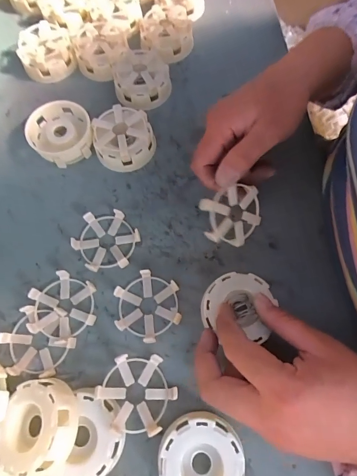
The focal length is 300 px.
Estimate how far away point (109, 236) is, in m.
0.297
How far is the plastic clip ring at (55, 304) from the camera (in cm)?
28.4
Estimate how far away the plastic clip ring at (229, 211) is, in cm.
28.8
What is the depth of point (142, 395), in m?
0.240
